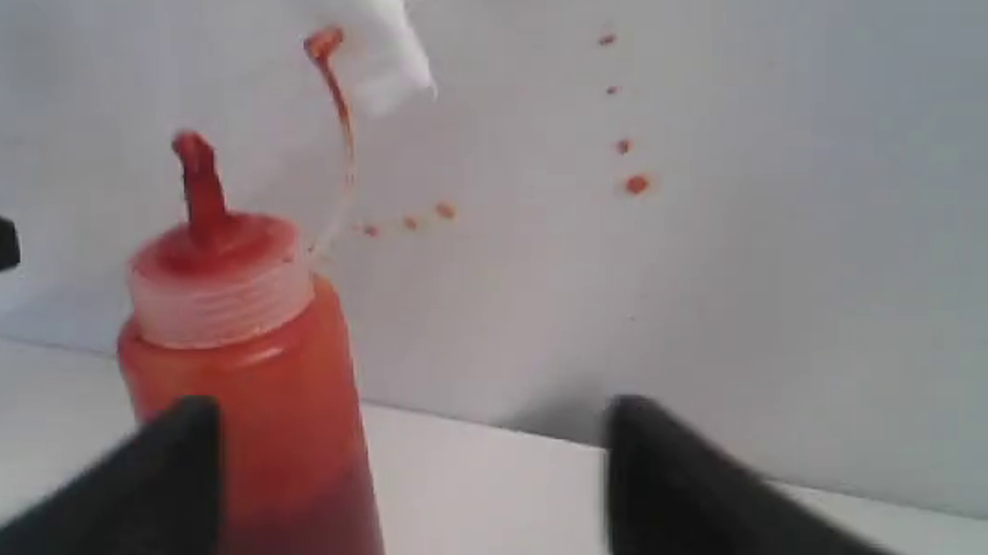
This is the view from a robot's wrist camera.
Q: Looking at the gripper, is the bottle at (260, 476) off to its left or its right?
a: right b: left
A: b: left
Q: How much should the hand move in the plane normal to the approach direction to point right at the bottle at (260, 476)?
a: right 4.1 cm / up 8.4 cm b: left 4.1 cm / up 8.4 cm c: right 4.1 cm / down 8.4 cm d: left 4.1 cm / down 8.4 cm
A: d: left 4.1 cm / down 8.4 cm
